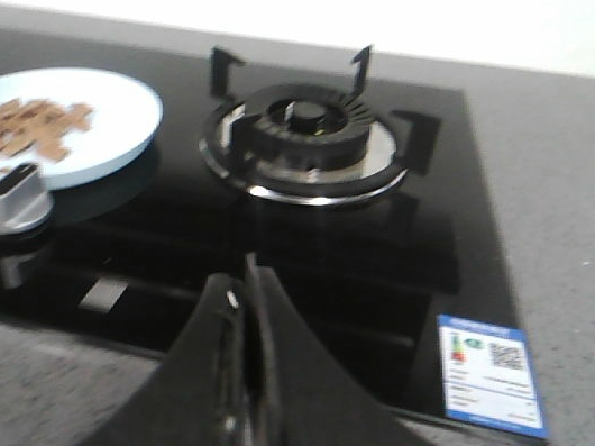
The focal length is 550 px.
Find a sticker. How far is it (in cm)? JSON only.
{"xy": [488, 367], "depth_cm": 29.3}
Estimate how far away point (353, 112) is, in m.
0.474
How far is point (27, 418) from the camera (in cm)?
26.4
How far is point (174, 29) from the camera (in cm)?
73.6
